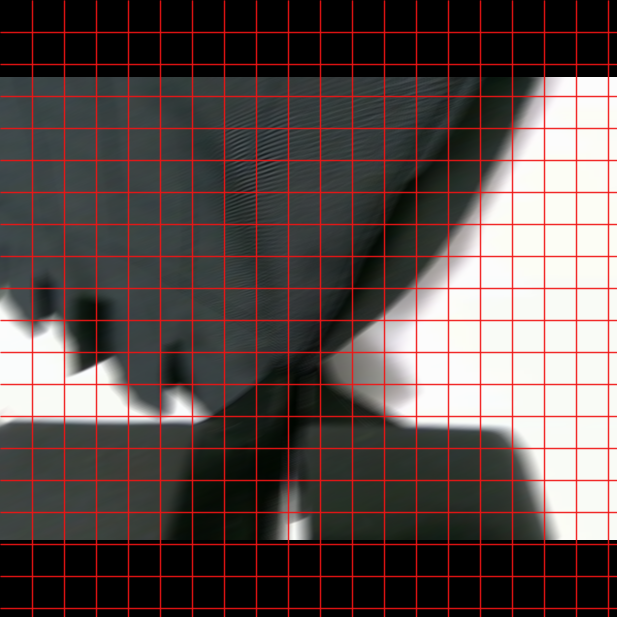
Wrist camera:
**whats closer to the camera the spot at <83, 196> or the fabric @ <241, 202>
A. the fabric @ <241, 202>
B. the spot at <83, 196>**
A

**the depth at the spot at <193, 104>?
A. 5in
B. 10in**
A

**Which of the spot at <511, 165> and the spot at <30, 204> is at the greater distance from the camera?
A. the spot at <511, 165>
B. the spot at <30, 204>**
B

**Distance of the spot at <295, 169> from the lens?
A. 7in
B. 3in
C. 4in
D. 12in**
C

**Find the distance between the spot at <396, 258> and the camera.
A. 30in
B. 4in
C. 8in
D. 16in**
B

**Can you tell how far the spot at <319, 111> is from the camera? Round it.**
4in.

